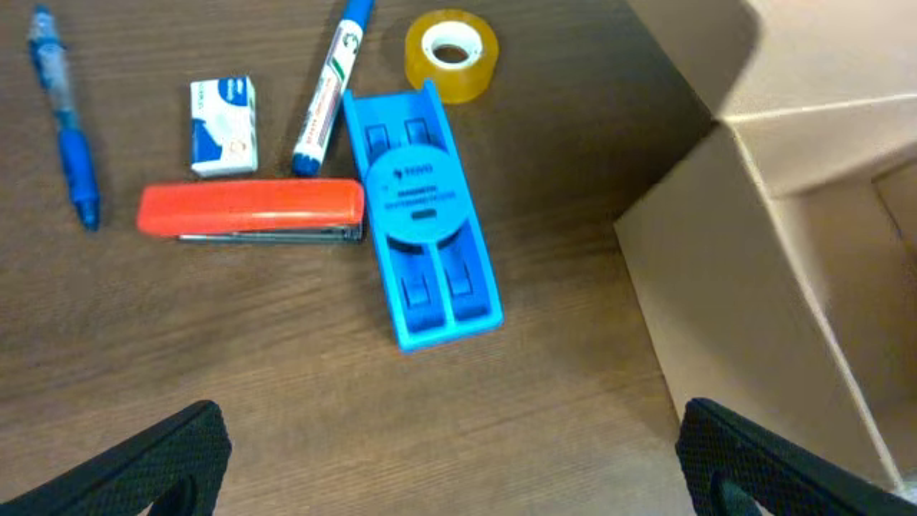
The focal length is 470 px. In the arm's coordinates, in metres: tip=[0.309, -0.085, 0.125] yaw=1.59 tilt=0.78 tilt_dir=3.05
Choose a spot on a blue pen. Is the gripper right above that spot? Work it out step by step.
Blue pen: at (65, 136)
Where the gripper would land: (426, 418)
Error right in the image ≈ -0.190 m
Error up in the image ≈ 0.134 m
Image right, in the arm's axes = (cos(yaw), sin(yaw)) = (cos(1.59), sin(1.59)) = (-0.019, 1.000)
Image up, in the arm's axes = (-sin(yaw), cos(yaw)) = (-1.000, -0.019)
Move = error right * image right + error up * image up = -0.190 * (-0.019, 1.000) + 0.134 * (-1.000, -0.019) = (-0.130, -0.193) m
New position = tip + move = (0.309, -0.085) + (-0.130, -0.193) = (0.179, -0.278) m
Distance to move = sqrt((-0.130)^2 + (-0.193)^2) = 0.233 m
Lined up (within 0.02 m)? 0.233 >= 0.02, so no
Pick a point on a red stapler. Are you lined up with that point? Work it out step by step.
Red stapler: at (252, 211)
Where the gripper would land: (426, 418)
Error right in the image ≈ -0.083 m
Error up in the image ≈ 0.089 m
Image right, in the arm's axes = (cos(yaw), sin(yaw)) = (cos(1.59), sin(1.59)) = (-0.019, 1.000)
Image up, in the arm's axes = (-sin(yaw), cos(yaw)) = (-1.000, -0.019)
Move = error right * image right + error up * image up = -0.083 * (-0.019, 1.000) + 0.089 * (-1.000, -0.019) = (-0.087, -0.085) m
New position = tip + move = (0.309, -0.085) + (-0.087, -0.085) = (0.222, -0.170) m
Distance to move = sqrt((-0.087)^2 + (-0.085)^2) = 0.122 m
Lined up (within 0.02 m)? 0.122 >= 0.02, so no
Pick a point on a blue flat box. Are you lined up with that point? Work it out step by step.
Blue flat box: at (427, 215)
Where the gripper would land: (426, 418)
Error right in the image ≈ -0.003 m
Error up in the image ≈ 0.095 m
Image right, in the arm's axes = (cos(yaw), sin(yaw)) = (cos(1.59), sin(1.59)) = (-0.019, 1.000)
Image up, in the arm's axes = (-sin(yaw), cos(yaw)) = (-1.000, -0.019)
Move = error right * image right + error up * image up = -0.003 * (-0.019, 1.000) + 0.095 * (-1.000, -0.019) = (-0.095, -0.005) m
New position = tip + move = (0.309, -0.085) + (-0.095, -0.005) = (0.214, -0.090) m
Distance to move = sqrt((-0.095)^2 + (-0.005)^2) = 0.095 m
Lined up (within 0.02 m)? 0.095 >= 0.02, so no
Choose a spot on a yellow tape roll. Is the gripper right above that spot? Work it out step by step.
Yellow tape roll: at (452, 53)
Where the gripper would land: (426, 418)
Error right in the image ≈ 0.009 m
Error up in the image ≈ 0.218 m
Image right, in the arm's axes = (cos(yaw), sin(yaw)) = (cos(1.59), sin(1.59)) = (-0.019, 1.000)
Image up, in the arm's axes = (-sin(yaw), cos(yaw)) = (-1.000, -0.019)
Move = error right * image right + error up * image up = 0.009 * (-0.019, 1.000) + 0.218 * (-1.000, -0.019) = (-0.218, 0.005) m
New position = tip + move = (0.309, -0.085) + (-0.218, 0.005) = (0.091, -0.080) m
Distance to move = sqrt((-0.218)^2 + 0.005^2) = 0.218 m
Lined up (within 0.02 m)? 0.218 >= 0.02, so no
